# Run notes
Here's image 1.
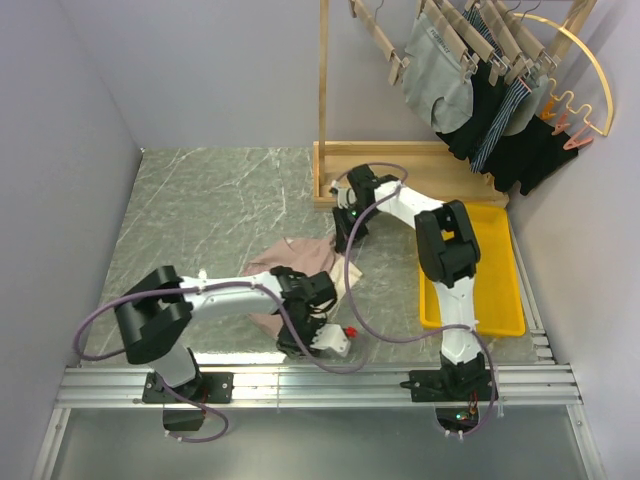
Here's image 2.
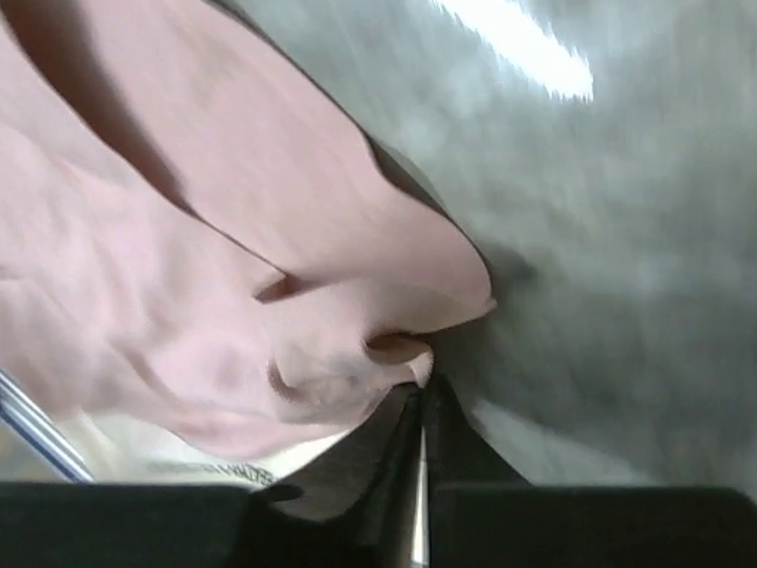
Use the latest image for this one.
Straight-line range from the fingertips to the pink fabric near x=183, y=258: 89 millimetres.
